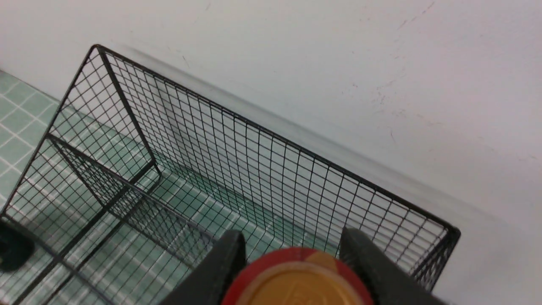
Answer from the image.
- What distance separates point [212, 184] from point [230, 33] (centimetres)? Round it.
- Best guess: 30 cm.
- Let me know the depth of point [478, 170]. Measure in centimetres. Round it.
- I'd say 29 cm.
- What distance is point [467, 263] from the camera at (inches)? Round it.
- That's 16 in.
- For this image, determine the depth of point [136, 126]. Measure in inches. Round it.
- The depth is 23 in.
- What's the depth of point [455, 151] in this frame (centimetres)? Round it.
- Depth: 29 cm.
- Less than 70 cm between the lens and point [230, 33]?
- Yes.
